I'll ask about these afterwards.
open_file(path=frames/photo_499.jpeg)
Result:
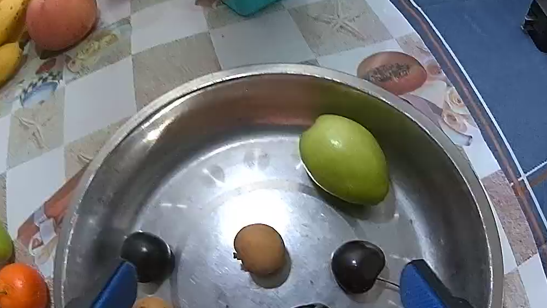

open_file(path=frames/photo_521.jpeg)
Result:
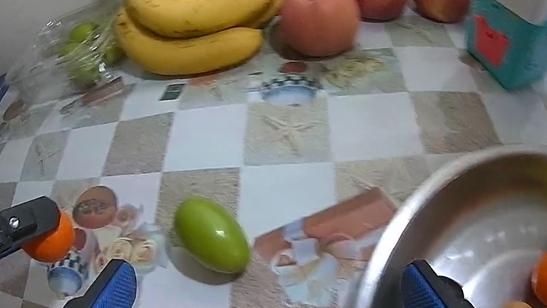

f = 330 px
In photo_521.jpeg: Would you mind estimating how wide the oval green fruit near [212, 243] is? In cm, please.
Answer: The width of the oval green fruit near [212, 243] is 3.4 centimetres.
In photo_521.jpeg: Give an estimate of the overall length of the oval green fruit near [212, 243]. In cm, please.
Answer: The span of the oval green fruit near [212, 243] along its longest direction is 5.6 centimetres.
